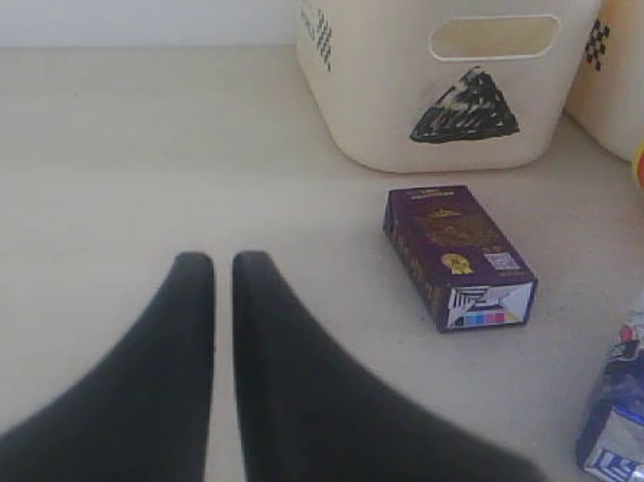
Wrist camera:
The true width of the purple carton located at (475, 282) is 5.4 centimeters.
Judging by eye, the purple carton located at (475, 282) is 35.3 centimeters from the camera.
